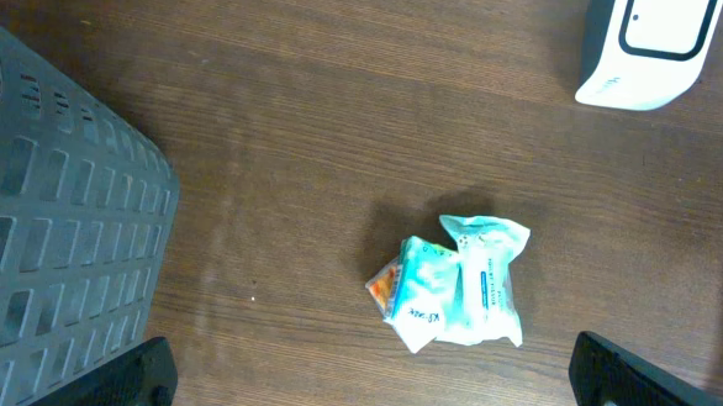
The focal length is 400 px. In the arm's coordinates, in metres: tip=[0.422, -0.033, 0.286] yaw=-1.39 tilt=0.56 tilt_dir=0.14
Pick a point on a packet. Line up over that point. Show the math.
Packet: pixel (491, 238)
Spot straight below the gripper: (367, 283)
Error right in the image ≈ 0.108 m
Error up in the image ≈ 0.041 m
Image right, in the arm's axes = (cos(yaw), sin(yaw)) = (cos(-1.39), sin(-1.39)) = (0.180, -0.984)
Image up, in the arm's axes = (-sin(yaw), cos(yaw)) = (0.984, 0.180)
Move = error right × image right + error up × image up = 0.108 × (0.180, -0.984) + 0.041 × (0.984, 0.180) = (0.060, -0.099) m
Goal = tip + move = (0.422, -0.033) + (0.060, -0.099) = (0.482, -0.132) m
Distance to move = √(0.060² + (-0.099)²) = 0.116 m
Lined up to begin with (within 0.02 m)? 0.116 ≥ 0.02, so no
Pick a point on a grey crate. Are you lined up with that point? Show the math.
Grey crate: pixel (80, 185)
Spot straight below the gripper: (367, 283)
Error right in the image ≈ -0.166 m
Error up in the image ≈ 0.063 m
Image right, in the arm's axes = (cos(yaw), sin(yaw)) = (cos(-1.39), sin(-1.39)) = (0.180, -0.984)
Image up, in the arm's axes = (-sin(yaw), cos(yaw)) = (0.984, 0.180)
Move = error right × image right + error up × image up = -0.166 × (0.180, -0.984) + 0.063 × (0.984, 0.180) = (0.032, 0.175) m
Goal = tip + move = (0.422, -0.033) + (0.032, 0.175) = (0.454, 0.142) m
Distance to move = √(0.032² + 0.175²) = 0.178 m
Lined up (within 0.02 m)? 0.178 ≥ 0.02, so no
